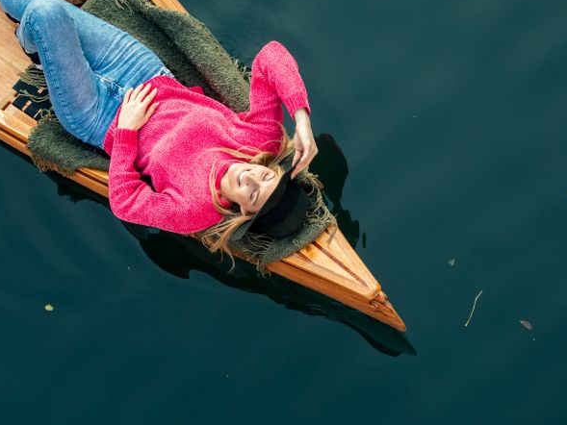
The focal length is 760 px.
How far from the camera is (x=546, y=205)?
176 inches

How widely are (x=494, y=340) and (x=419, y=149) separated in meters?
1.15

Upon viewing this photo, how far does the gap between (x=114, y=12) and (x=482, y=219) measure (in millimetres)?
2355

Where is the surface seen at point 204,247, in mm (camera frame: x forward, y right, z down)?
(4186, -436, 193)

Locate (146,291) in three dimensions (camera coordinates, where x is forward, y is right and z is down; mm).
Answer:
(4252, -768, 445)

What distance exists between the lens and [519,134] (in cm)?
452

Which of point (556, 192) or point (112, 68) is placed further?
point (556, 192)

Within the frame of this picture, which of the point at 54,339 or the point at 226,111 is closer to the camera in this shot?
the point at 226,111

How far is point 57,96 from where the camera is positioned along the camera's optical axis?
3439 millimetres

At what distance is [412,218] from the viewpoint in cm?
441

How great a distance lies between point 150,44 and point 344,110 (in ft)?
4.00

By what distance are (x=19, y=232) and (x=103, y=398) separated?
1.04 m

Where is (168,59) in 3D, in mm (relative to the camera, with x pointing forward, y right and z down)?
(3936, -602, -807)

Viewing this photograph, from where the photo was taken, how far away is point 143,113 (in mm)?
3389

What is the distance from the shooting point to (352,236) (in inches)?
172

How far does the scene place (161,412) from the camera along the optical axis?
4.18 m

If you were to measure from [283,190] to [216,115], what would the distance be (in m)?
0.53

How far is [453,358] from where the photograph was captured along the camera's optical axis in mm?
4322

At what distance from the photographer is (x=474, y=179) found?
4.46 m

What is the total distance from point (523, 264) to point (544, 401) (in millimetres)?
748

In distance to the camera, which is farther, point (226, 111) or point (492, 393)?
point (492, 393)
